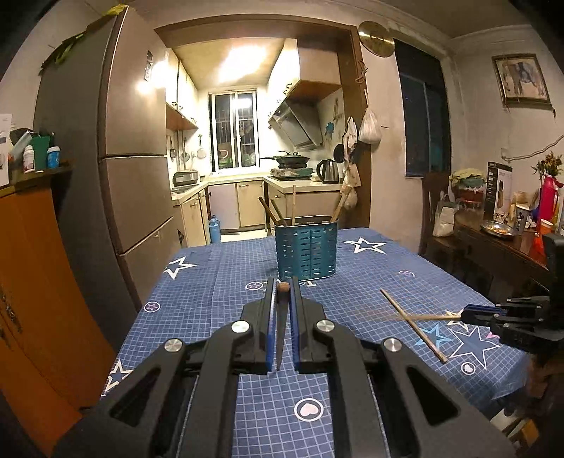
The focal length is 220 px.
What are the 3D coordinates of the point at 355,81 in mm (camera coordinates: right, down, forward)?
(512, -1082, 1197)

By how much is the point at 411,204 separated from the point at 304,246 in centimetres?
154.9

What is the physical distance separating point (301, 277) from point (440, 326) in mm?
335

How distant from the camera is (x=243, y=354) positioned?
0.063m

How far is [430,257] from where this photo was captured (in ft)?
5.447

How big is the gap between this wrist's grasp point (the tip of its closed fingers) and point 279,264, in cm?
38.9

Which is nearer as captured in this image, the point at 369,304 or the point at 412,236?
the point at 369,304

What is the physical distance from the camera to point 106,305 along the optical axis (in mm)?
669

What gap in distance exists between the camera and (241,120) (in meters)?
3.186

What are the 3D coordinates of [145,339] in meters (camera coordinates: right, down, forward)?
(-0.264, 0.203, 0.315)

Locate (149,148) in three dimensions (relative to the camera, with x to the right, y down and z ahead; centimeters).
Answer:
(-62.8, -39.8, 81.6)

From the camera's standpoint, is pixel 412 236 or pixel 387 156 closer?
pixel 387 156

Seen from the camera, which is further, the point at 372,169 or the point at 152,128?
the point at 372,169

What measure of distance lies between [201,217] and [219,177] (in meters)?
1.071

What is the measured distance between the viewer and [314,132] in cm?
212.8

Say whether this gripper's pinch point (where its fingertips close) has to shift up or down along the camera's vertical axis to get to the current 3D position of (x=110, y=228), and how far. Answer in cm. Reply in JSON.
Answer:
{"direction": "up", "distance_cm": 5.1}

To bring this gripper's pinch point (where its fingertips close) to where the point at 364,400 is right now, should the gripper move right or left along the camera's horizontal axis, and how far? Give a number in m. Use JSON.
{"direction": "right", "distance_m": 0.021}

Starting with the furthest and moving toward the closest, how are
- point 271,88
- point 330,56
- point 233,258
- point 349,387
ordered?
point 271,88
point 330,56
point 233,258
point 349,387

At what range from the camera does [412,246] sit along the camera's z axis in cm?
174.0

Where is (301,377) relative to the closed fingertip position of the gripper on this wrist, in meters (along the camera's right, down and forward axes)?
(0.026, 0.170, 0.128)

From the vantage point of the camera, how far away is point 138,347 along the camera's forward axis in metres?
0.291

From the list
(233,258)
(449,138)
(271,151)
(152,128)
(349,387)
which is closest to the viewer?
(349,387)

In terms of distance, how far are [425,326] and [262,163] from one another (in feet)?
11.313

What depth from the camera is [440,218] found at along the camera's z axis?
151.0cm

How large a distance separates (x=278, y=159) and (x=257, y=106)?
1588 millimetres

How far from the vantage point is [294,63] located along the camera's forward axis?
1.423m

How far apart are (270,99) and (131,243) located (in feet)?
9.464
